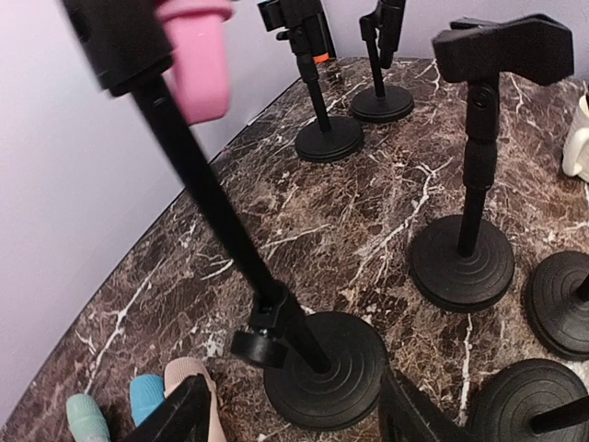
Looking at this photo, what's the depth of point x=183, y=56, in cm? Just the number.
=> 8.4
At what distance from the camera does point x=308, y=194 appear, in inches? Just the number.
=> 16.5
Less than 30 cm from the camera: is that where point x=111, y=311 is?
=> No.
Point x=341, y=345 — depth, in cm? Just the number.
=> 25.4
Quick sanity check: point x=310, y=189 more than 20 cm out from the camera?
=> Yes.
